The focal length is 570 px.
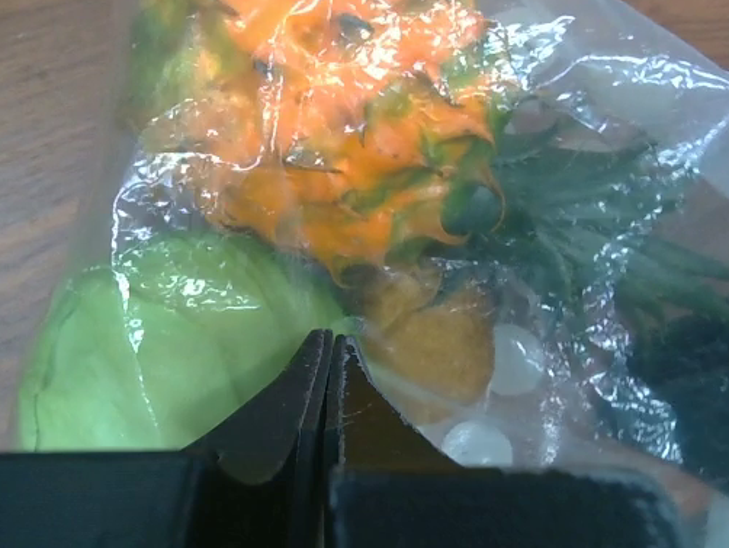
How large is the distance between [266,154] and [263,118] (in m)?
0.01

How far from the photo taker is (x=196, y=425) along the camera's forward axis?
133mm

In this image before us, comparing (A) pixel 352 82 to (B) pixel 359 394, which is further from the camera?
(A) pixel 352 82

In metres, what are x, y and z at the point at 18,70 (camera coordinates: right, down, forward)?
(-0.120, -0.071, 0.192)

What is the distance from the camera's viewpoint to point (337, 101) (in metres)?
0.17

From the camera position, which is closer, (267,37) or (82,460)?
(82,460)

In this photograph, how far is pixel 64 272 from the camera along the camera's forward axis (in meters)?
0.20

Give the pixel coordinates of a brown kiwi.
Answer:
(436,343)

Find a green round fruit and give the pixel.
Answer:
(169, 352)

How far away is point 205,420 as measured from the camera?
13.4cm

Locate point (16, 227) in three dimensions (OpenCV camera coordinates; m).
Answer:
(-0.122, -0.016, 0.196)

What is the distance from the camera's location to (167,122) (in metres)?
0.17

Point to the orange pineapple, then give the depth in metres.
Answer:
(328, 118), 0.171 metres

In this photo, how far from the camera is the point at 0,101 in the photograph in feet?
0.63

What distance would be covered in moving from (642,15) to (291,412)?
249mm

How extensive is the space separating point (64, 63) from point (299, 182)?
3.95 inches

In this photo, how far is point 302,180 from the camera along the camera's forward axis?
17.3 cm

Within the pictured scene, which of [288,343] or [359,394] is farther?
[288,343]

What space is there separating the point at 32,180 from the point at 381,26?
5.19 inches

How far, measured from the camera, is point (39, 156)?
19.6 centimetres
